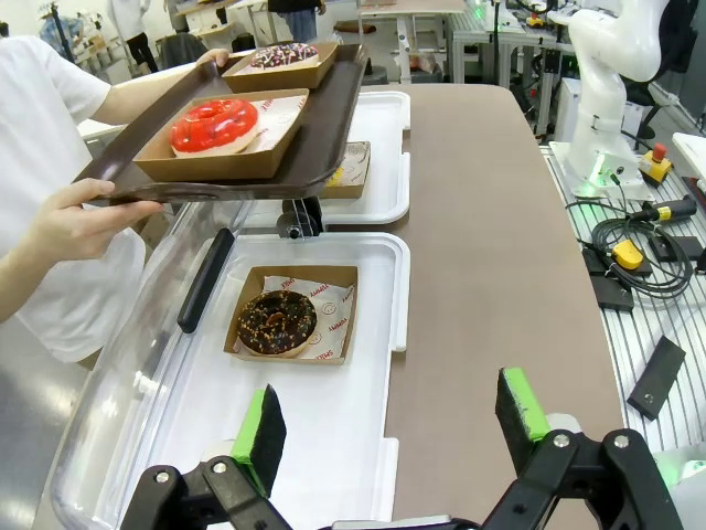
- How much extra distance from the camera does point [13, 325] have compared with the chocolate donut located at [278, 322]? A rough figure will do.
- 127 cm.
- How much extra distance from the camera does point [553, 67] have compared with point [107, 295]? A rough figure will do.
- 144 cm.
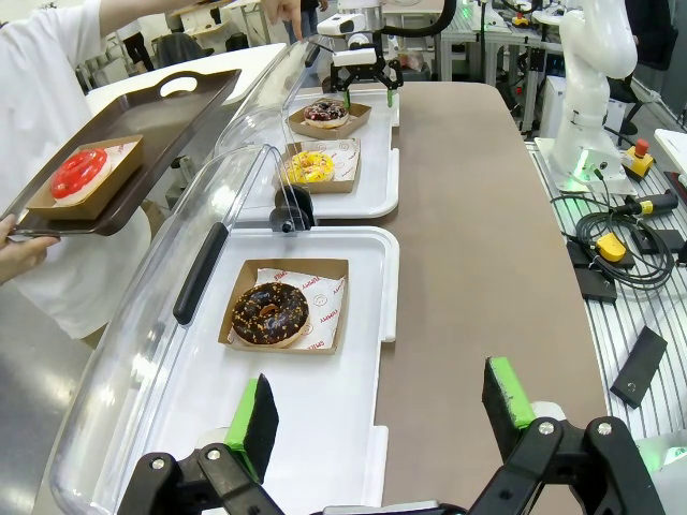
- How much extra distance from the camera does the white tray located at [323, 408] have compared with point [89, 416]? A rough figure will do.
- 15 cm.
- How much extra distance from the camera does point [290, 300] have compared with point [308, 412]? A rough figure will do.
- 7 cm.
